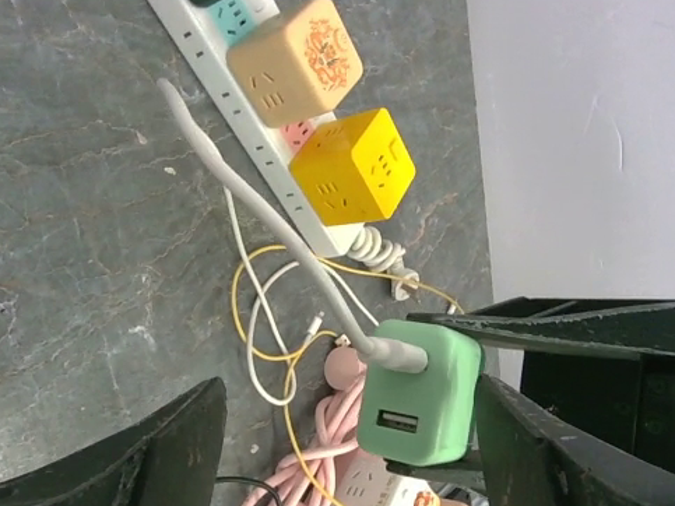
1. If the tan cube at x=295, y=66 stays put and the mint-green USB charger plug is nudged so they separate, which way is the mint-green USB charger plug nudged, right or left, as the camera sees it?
right
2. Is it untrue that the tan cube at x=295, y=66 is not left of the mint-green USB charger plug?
yes
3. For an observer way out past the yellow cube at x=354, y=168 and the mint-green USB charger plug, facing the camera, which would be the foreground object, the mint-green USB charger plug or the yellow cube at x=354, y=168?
the yellow cube
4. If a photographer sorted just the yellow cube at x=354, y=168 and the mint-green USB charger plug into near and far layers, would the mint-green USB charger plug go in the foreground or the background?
the foreground
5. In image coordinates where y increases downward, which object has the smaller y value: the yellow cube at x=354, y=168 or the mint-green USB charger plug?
the yellow cube
